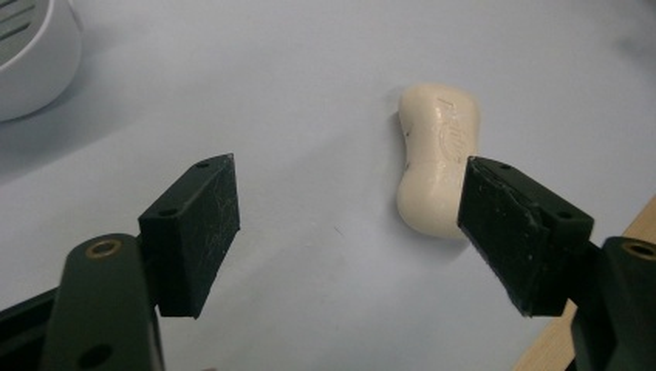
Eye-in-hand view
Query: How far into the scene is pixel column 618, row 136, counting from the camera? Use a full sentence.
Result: From where the picture was taken, pixel column 618, row 136 is about 25.7 cm away.
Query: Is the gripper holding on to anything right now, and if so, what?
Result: Nothing, its jaws are open
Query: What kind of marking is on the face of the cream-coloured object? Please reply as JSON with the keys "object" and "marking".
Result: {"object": "cream-coloured bar", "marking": "embossed lettering"}
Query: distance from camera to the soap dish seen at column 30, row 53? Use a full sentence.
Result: The soap dish seen at column 30, row 53 sits 13.0 cm from the camera.
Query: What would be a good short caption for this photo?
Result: Open black gripper above a bar of soap
